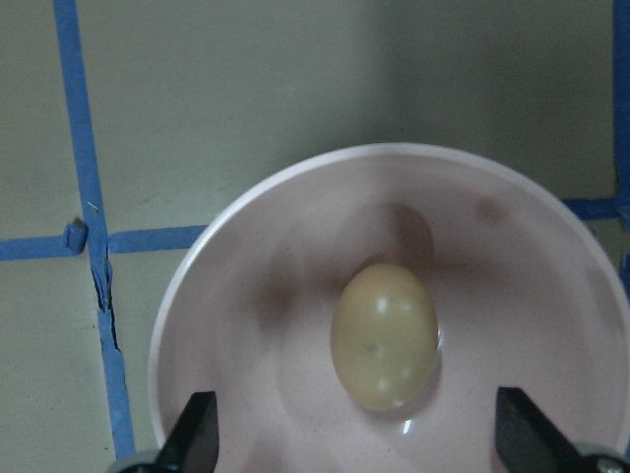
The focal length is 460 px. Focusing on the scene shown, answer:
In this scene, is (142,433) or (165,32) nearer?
(165,32)

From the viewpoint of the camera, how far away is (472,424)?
0.182 meters

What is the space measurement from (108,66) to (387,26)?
116 millimetres

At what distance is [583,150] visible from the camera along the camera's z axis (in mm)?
188

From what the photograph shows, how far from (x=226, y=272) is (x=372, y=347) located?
0.062m

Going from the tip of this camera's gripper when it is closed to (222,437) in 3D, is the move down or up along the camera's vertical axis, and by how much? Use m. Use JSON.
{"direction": "down", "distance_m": 0.019}

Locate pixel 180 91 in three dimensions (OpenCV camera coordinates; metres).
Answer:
(-0.058, -0.060, 0.189)

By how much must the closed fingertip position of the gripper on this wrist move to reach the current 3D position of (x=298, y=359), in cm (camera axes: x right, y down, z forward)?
(-2.1, -0.5, 3.7)

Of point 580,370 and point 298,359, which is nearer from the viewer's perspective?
point 580,370

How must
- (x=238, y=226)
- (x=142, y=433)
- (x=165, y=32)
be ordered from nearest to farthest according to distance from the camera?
(x=238, y=226)
(x=165, y=32)
(x=142, y=433)

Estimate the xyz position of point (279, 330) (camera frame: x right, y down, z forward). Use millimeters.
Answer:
(-17, 40, 194)

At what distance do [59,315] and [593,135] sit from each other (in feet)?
0.794

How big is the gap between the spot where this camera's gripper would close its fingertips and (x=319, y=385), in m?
0.041

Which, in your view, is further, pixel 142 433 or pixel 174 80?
pixel 142 433

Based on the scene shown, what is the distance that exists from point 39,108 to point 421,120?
0.161m

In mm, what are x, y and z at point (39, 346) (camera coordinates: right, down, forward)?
(-126, 50, 205)

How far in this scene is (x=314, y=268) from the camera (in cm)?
19.0

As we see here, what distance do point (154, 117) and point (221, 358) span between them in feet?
0.339

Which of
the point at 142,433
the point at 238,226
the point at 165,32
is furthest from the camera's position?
the point at 142,433

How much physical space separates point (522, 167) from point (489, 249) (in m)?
0.042

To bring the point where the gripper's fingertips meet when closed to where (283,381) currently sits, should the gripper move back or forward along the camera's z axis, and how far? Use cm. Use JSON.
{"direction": "forward", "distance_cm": 3.6}

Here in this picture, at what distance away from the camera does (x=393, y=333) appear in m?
0.170

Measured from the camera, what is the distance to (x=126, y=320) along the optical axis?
0.665ft

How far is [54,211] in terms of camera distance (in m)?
0.197

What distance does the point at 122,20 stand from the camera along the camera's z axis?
0.609 feet

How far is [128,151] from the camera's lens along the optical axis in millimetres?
193

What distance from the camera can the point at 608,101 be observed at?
0.185 meters
